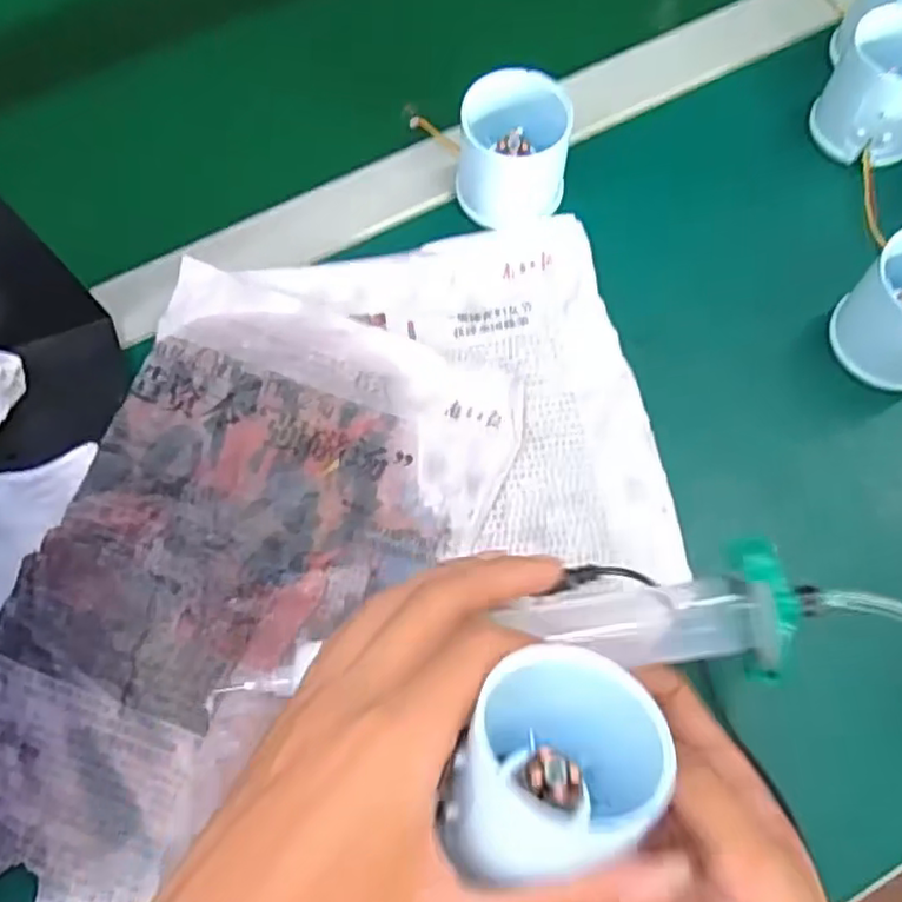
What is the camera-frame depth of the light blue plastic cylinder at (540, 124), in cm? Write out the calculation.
Edges: (511, 67), (511, 225)
Real size across the line of sight ≈ 7.7 cm
Size in the image = 225 − 67 = 158 px
Focal length ≈ 780 px
Distance = focal length × real size / size in the image = 780 × 7.7 / 158 = 38.0 cm
